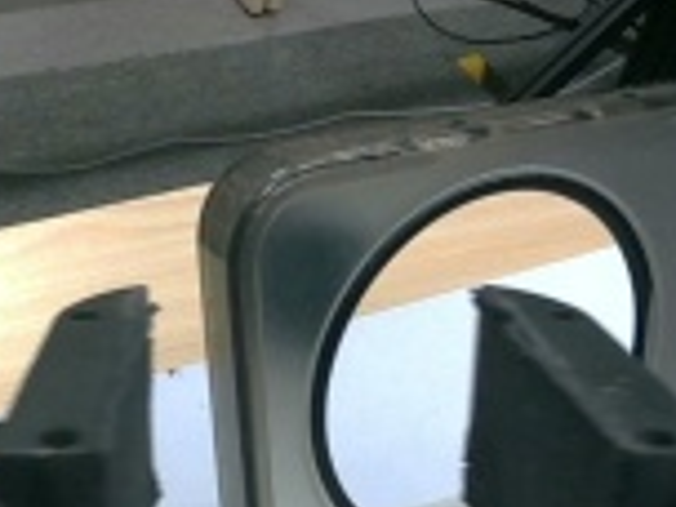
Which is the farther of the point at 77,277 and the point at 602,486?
the point at 77,277

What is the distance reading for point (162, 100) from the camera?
1.531 metres

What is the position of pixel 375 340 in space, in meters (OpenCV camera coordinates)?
(0.011, 0.027, 0.299)

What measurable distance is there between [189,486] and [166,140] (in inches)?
49.28

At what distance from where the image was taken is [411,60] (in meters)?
1.707

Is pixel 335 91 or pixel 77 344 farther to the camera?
pixel 335 91

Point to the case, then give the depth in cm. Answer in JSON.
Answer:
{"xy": [273, 500], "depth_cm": 10.3}

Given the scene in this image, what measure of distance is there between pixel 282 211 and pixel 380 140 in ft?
0.053

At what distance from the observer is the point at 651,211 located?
5.01 inches

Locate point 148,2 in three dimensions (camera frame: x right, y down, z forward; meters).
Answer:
(-0.347, -0.455, 1.746)

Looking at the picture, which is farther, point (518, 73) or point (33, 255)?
point (518, 73)

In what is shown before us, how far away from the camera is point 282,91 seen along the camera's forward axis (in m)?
1.589

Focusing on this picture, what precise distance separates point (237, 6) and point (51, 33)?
13.59 inches

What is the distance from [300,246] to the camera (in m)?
0.104

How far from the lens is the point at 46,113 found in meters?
1.466

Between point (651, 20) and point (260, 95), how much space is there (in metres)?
0.596

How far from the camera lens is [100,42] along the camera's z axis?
64.09 inches

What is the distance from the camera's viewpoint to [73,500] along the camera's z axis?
7.2cm
